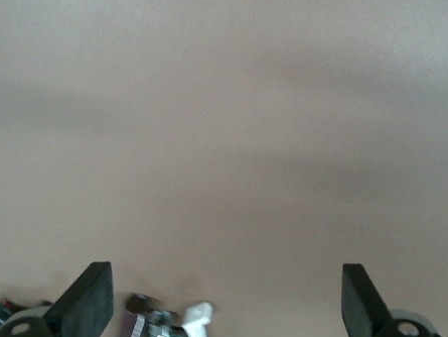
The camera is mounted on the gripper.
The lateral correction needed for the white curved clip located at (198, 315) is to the left.
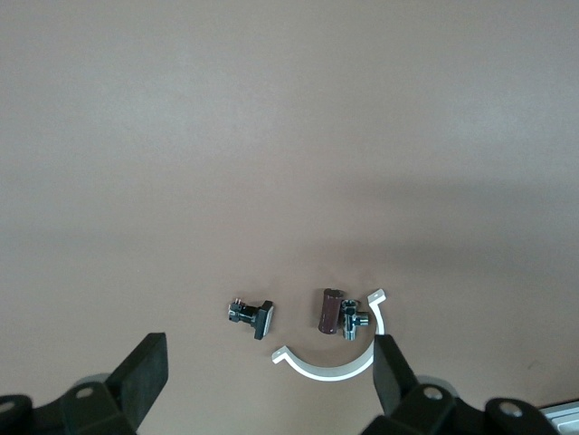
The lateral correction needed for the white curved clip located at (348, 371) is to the right.
